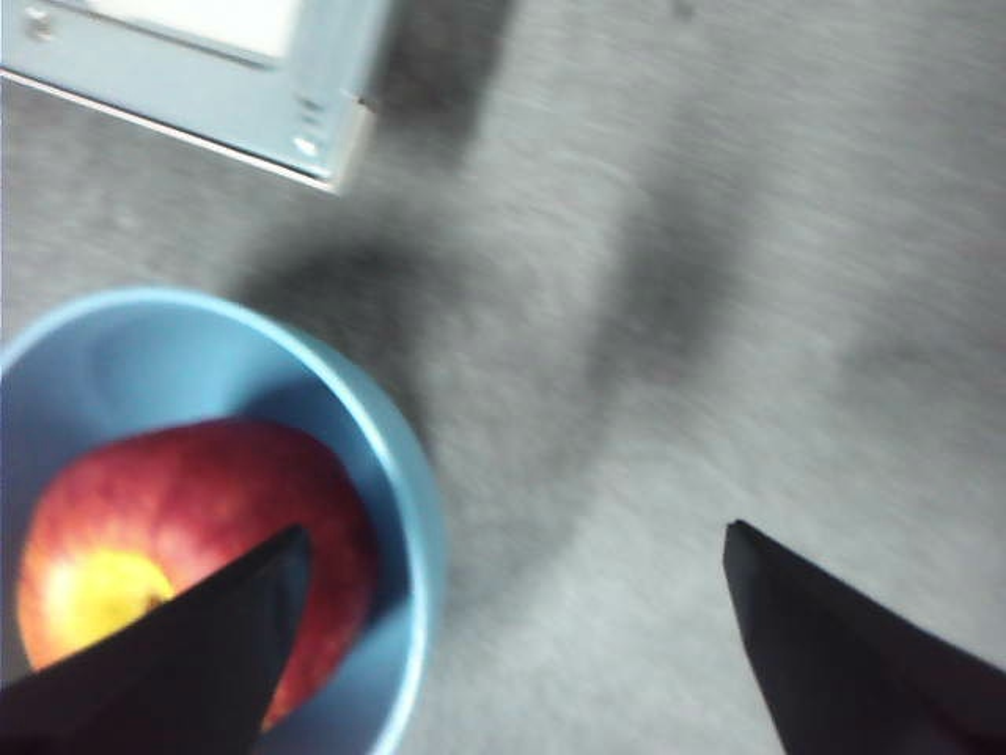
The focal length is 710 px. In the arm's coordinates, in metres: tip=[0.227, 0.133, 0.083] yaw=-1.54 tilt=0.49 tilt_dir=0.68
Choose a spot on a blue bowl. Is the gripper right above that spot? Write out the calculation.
Blue bowl: at (123, 362)
Going straight down, the gripper lands at: (592, 492)
Gap right in the image: about -0.110 m
Gap up in the image: about 0.032 m
Image right, in the arm's axes = (cos(yaw), sin(yaw)) = (cos(-1.54), sin(-1.54)) = (0.031, -1.000)
Image up, in the arm's axes = (-sin(yaw), cos(yaw)) = (1.000, 0.031)
Move = gap right * image right + gap up * image up = -0.110 * (0.031, -1.000) + 0.032 * (1.000, 0.031) = (0.029, 0.111) m
Target = tip + move = (0.227, 0.133) + (0.029, 0.111) = (0.256, 0.244) m
Distance to move = sqrt(0.029^2 + 0.111^2) = 0.115 m
Lined up (within 0.02 m)? 0.115 >= 0.02, so no
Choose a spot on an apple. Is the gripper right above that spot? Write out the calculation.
Apple: at (162, 507)
Going straight down, the gripper lands at: (592, 492)
Gap right in the image: about -0.070 m
Gap up in the image: about 0.004 m
Image right, in the arm's axes = (cos(yaw), sin(yaw)) = (cos(-1.54), sin(-1.54)) = (0.031, -1.000)
Image up, in the arm's axes = (-sin(yaw), cos(yaw)) = (1.000, 0.031)
Move = gap right * image right + gap up * image up = -0.070 * (0.031, -1.000) + 0.004 * (1.000, 0.031) = (0.002, 0.070) m
Target = tip + move = (0.227, 0.133) + (0.002, 0.070) = (0.229, 0.203) m
Distance to move = sqrt(0.002^2 + 0.070^2) = 0.070 m
Lined up (within 0.02 m)? 0.070 >= 0.02, so no
